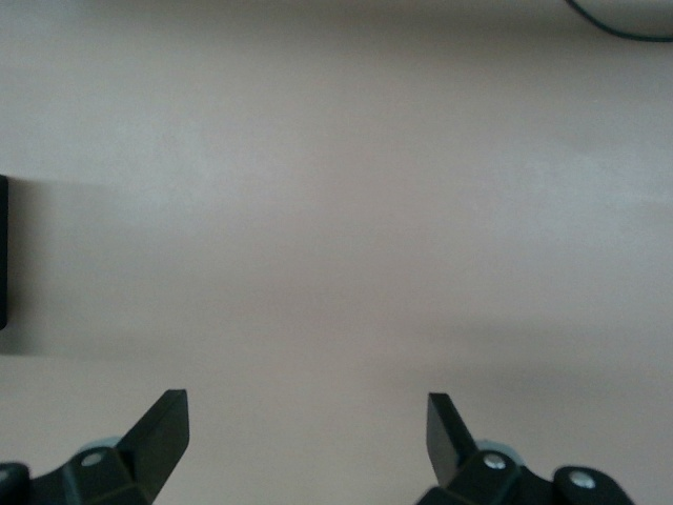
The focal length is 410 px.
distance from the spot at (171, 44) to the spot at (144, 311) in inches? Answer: ~14.8 in
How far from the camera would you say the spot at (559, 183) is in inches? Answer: ~22.2 in
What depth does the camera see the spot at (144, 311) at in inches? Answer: ~22.8 in
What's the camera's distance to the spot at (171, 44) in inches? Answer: ~21.9 in
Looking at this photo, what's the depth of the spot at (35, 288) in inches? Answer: ~22.8 in
